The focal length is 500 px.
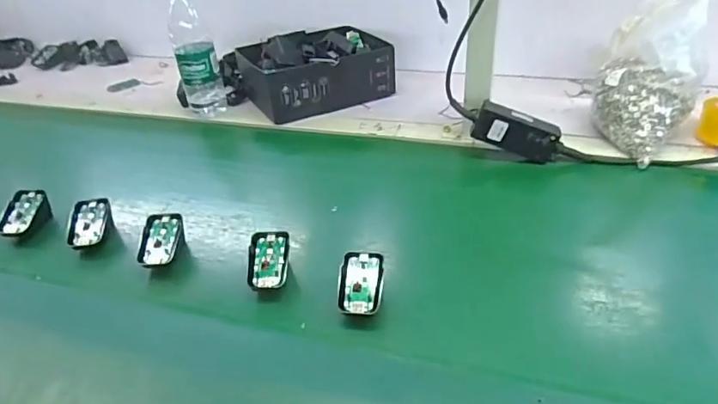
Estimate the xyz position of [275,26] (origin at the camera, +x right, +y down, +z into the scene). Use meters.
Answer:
(-0.191, -0.400, 1.147)

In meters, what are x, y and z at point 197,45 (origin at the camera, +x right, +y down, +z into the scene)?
(-0.269, -0.259, 0.837)

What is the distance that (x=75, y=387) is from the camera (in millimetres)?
460

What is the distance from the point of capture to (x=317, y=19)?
1.17 meters

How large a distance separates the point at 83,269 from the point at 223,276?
17.8 centimetres

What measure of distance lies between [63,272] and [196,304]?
0.18m

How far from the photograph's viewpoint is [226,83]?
0.95 metres

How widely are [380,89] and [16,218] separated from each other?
59.5 centimetres

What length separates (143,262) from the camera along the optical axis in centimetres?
57.5

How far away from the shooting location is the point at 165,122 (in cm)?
92.5

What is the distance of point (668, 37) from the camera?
61.7 cm

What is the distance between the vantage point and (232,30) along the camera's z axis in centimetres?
111.5

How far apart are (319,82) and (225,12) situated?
39.3 cm

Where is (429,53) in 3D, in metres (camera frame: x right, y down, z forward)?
(0.145, -0.304, 1.032)

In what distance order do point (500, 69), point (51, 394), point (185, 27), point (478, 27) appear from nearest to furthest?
point (51, 394) → point (478, 27) → point (185, 27) → point (500, 69)

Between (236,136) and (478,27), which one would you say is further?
(236,136)

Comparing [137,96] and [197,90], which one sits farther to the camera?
[137,96]

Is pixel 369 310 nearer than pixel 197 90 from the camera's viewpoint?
Yes

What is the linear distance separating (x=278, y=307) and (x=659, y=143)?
0.57 m

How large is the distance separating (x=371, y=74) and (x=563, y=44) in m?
0.39

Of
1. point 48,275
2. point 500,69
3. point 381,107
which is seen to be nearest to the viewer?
point 48,275

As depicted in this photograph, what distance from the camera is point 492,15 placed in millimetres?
666

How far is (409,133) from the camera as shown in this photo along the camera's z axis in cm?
80.9
